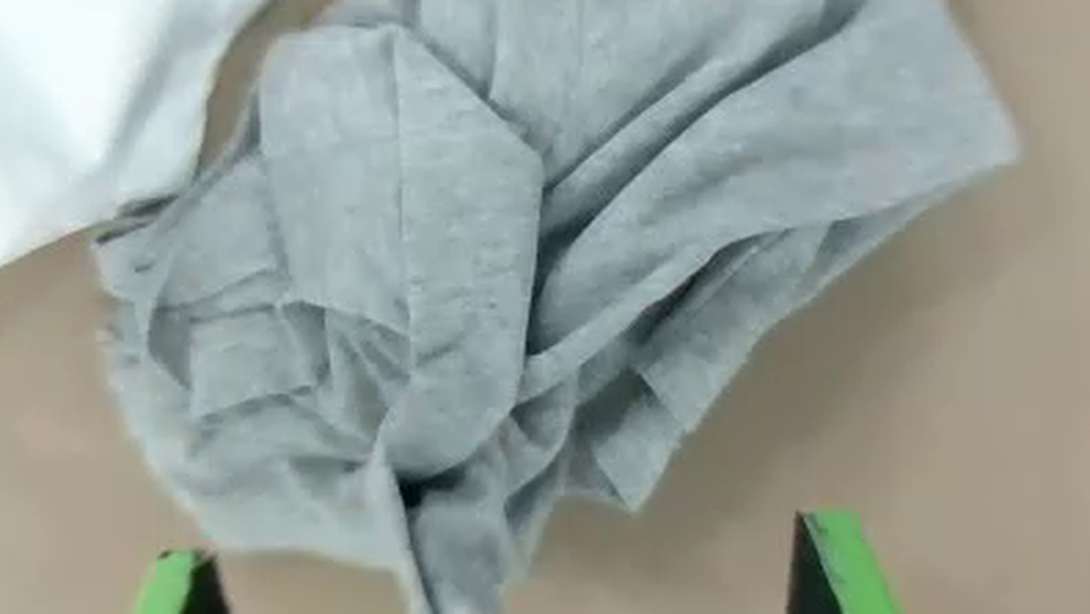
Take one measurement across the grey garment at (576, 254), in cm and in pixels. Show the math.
Physical size ≈ 13.9 cm
Edge pixels: (334, 8), (714, 394)
Apparent size = √((714 - 334)² + (394 - 8)²) = 542 px
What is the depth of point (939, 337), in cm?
28.1
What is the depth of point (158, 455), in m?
0.29
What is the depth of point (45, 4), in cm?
18.7
